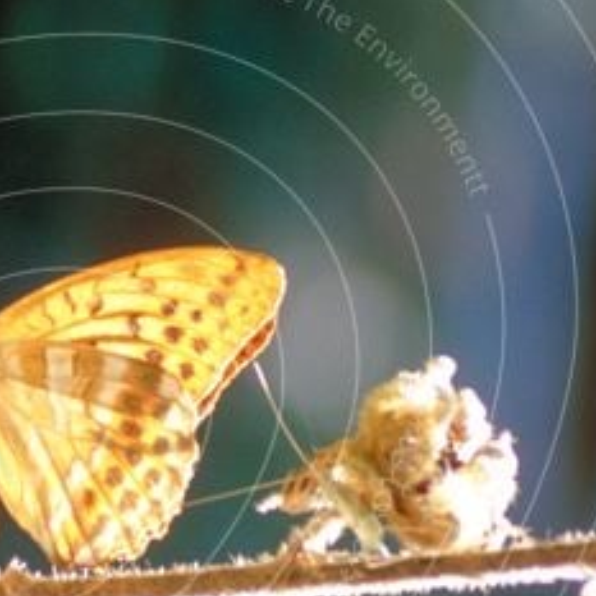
the spot at pixel <8, 157> depth value	384 millimeters
the orange butterfly at <98, 392> to the spot at pixel <164, 157> dist	72 millimeters
the dried seed pod at <410, 471> range from camera	277 millimeters
the spot at pixel <461, 331> depth (from camera)	388 millimeters
camera distance the spot at pixel <164, 157> minus the orange butterfly at <98, 392>	64 millimeters
distance camera to the spot at pixel <75, 188>	383 millimeters
